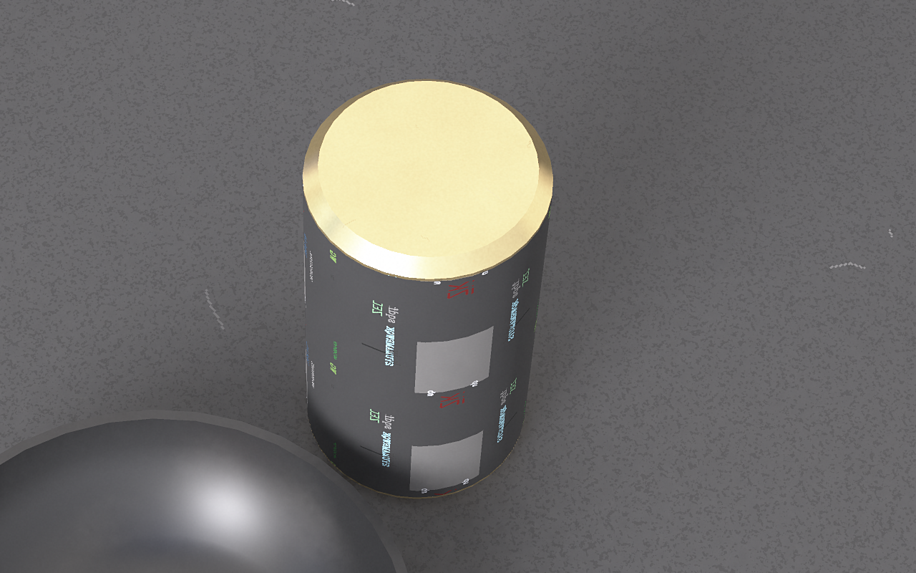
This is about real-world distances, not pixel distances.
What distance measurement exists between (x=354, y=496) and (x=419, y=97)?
4.50 inches

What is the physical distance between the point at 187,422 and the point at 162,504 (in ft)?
0.088

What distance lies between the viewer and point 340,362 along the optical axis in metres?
0.652

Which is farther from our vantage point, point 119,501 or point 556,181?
point 556,181

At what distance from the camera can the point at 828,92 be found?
798mm

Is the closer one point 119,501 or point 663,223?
point 119,501

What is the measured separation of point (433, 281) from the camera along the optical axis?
0.605 metres

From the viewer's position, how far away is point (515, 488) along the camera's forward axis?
0.706 meters

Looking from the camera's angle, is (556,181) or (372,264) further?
(556,181)

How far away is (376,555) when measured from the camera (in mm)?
656

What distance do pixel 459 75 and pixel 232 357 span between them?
5.28 inches

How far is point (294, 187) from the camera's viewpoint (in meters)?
0.766

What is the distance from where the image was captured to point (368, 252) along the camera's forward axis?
1.985 ft

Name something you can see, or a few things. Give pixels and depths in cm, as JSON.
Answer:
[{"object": "can", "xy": [422, 283], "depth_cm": 60.6}]

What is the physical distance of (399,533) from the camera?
696mm

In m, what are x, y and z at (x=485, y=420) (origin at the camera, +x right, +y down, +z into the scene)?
(0.008, 0.038, 0.673)

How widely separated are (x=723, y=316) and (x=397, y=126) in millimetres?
163

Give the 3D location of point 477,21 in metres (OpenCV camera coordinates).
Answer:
(0.007, -0.090, 0.809)
